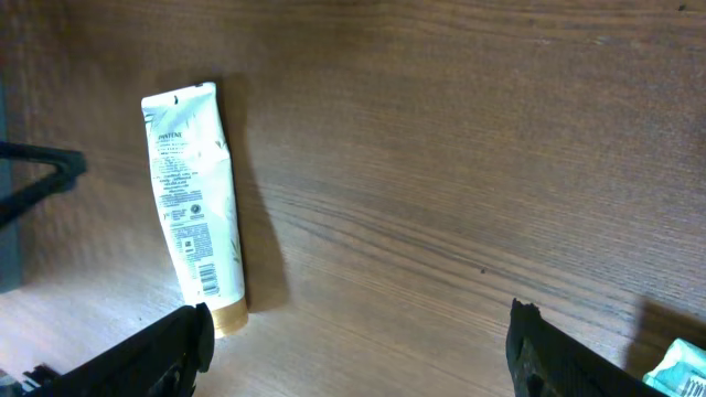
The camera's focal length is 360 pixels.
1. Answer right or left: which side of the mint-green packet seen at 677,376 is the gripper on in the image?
left
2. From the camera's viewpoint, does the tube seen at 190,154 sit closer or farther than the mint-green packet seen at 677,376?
farther
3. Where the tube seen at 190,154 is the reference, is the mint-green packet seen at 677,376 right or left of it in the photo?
right
